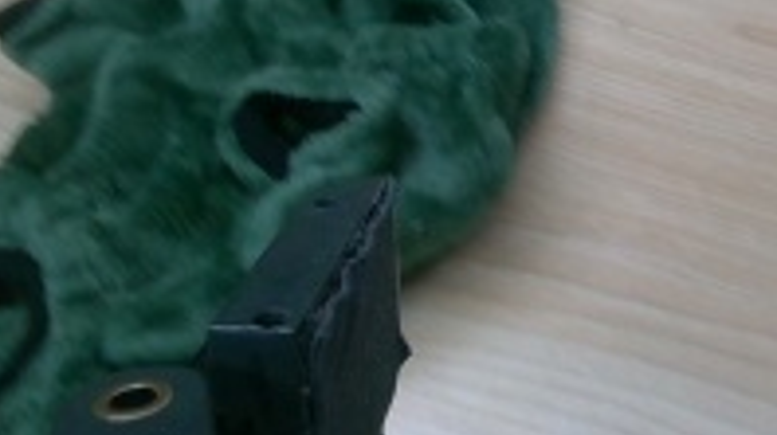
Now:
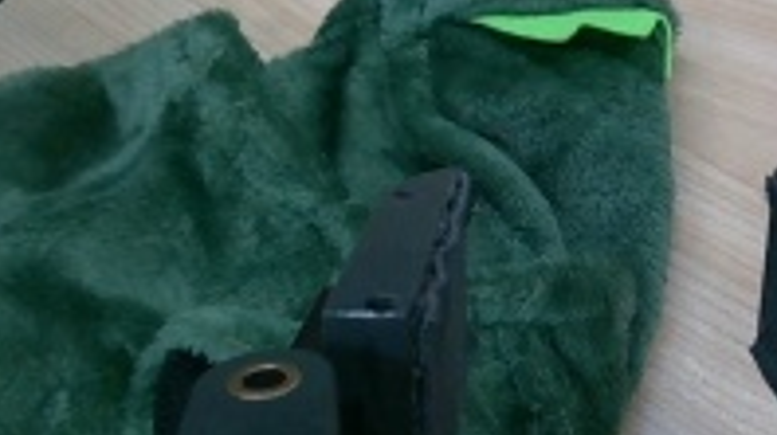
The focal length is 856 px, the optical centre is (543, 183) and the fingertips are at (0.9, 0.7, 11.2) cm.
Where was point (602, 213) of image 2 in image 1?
[510, 15]
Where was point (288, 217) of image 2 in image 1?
[308, 42]
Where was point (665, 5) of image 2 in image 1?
out of view
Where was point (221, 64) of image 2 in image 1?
out of view
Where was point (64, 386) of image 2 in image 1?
[174, 130]
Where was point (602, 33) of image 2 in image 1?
out of view
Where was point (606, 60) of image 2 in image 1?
out of view
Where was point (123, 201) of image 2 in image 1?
[201, 37]
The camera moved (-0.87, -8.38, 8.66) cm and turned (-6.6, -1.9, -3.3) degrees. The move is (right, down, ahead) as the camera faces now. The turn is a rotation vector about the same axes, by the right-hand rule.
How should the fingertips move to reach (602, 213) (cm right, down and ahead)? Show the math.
Same point in image 1: (510, 15)
Lens distortion: small
With the camera's turn undone = (510, 15) rotated by (6.6, 1.9, 3.3) degrees = (551, -91)
Shift in y = -91 − 213 = -304 px
Pixels from centre = -91 − 183 = -274 px
Depth = (focal length × move down − pixels from centre × move ahead) ÷ shift = (856 × (-8.38) − (-274) × 8.66) ÷ (-304) = (-7173.28 − (-2372.84)) ÷ (-304) = -4800.44 ÷ (-304) = 15.8 cm
Right of the camera = (x − centre x) × depth ÷ focal length = (602 − 543) × 15.8 ÷ 856 = 1.1 cm
Down from the camera = (y − centre y) × depth ÷ focal length = (213 − 183) × 15.8 ÷ 856 = 0.6 cm
Offset = (right, down, depth) − fingertips = (1.1, 0.6, 15.8) − (0.9, 0.7, 11.2) = (0.2, -0.1, 4.6) cm
Between the fingers? no
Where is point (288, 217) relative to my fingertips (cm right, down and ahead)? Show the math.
Same point in image 1: (308, 42)
Lens distortion: small
With the camera's turn undone = (308, 42) rotated by (6.6, 1.9, 3.3) degrees = (344, -73)
Shift in y = -73 − 217 = -290 px
Pixels from centre = -73 − 183 = -256 px
Depth = (focal length × move down − pixels from centre × move ahead) ÷ shift = (856 × (-8.38) − (-256) × 8.66) ÷ (-290) = (-7173.28 − (-2216.96)) ÷ (-290) = -4956.32 ÷ (-290) = 17.1 cm
Right of the camera = (x − centre x) × depth ÷ focal length = (288 − 543) × 17.1 ÷ 856 = -5.1 cm
Down from the camera = (y − centre y) × depth ÷ focal length = (217 − 183) × 17.1 ÷ 856 = 0.7 cm
Offset = (right, down, depth) − fingertips = (-5.1, 0.7, 17.1) − (0.9, 0.7, 11.2) = (-6.0, 0.0, 5.9) cm
Between the fingers? no
